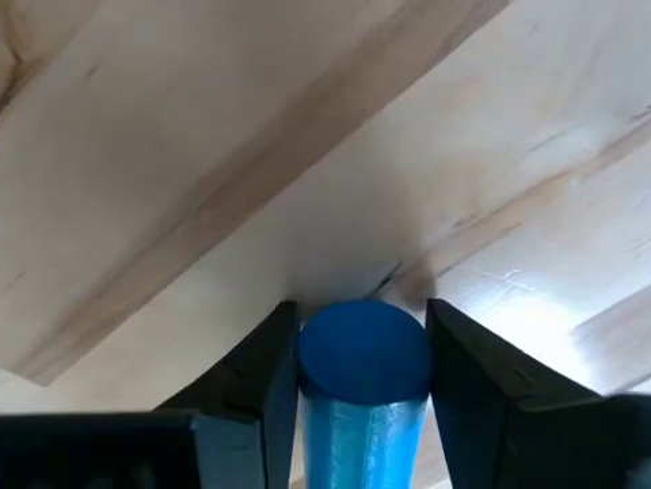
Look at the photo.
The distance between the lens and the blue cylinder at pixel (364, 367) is 85 millimetres.
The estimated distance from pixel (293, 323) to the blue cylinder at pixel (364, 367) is 17 millimetres.
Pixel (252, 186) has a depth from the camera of 75 millimetres.
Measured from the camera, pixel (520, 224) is 87 millimetres away.
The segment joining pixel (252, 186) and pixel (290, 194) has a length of 7 millimetres.
